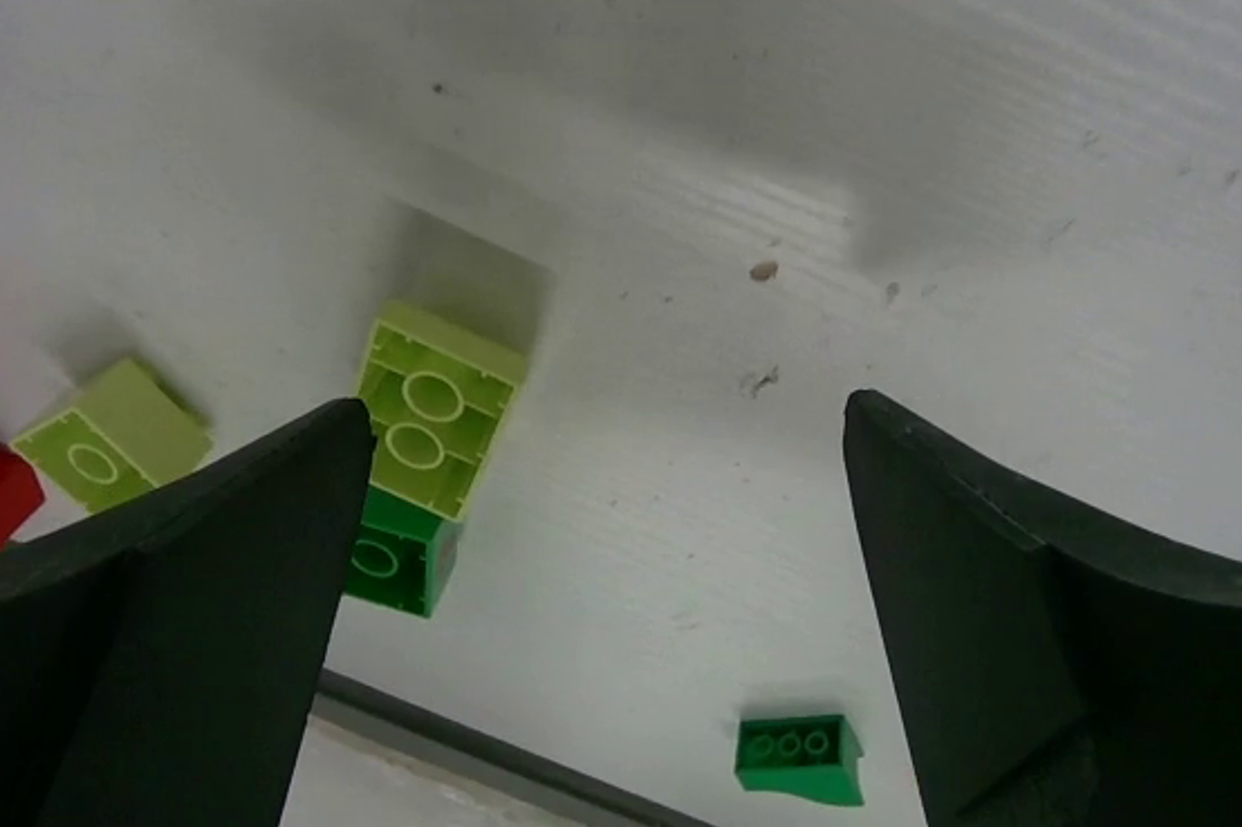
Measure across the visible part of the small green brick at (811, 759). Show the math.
Physical size ~ 3.4 cm
Endpoints: (736, 759), (859, 759)
Size in pixels = 859 - 736 = 123 px
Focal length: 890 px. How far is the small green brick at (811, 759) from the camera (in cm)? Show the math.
Distance from the camera = focal length * physical size / size in pixels = 890 * 3.4 / 123 = 24.6 cm
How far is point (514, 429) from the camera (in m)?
0.21
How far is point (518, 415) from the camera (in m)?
0.21
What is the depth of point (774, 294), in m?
0.17
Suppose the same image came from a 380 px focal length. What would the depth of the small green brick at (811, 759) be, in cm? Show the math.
Distance from the camera = focal length * physical size / size in pixels = 380 * 3.4 / 123 = 10.5 cm
